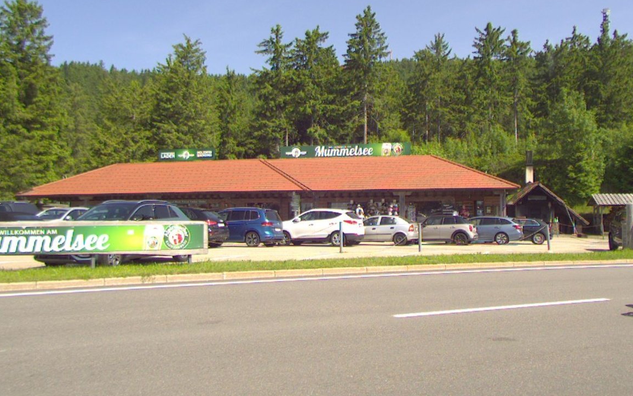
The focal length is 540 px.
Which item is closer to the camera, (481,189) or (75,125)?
(481,189)

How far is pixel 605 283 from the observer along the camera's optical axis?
9.82 meters

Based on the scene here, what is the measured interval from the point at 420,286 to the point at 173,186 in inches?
1415

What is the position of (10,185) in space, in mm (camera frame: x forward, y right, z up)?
(48778, -27376, 1005)

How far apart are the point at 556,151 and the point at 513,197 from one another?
1536cm

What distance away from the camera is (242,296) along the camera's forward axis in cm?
800

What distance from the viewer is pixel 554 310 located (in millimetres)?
7385

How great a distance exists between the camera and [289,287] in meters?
8.82

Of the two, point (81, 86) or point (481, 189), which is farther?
point (81, 86)

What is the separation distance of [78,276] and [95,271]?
44 cm

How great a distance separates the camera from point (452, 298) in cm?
802

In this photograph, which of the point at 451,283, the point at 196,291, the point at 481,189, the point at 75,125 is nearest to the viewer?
the point at 196,291

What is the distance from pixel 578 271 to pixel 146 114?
63918 mm

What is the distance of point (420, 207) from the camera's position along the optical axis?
41.5 m

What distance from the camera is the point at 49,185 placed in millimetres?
46540

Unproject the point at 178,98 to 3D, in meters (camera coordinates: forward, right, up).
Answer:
(67.70, -17.13, 11.92)

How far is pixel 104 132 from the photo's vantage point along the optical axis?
64.9 m

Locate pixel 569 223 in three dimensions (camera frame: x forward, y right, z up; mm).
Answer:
(38742, 18376, -1800)

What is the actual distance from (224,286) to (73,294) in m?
2.25

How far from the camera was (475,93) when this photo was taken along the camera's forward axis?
248 feet

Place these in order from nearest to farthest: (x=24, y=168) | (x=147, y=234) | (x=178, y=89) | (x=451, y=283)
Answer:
1. (x=451, y=283)
2. (x=147, y=234)
3. (x=24, y=168)
4. (x=178, y=89)

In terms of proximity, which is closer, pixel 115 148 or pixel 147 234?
pixel 147 234

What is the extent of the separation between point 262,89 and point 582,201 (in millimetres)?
43495
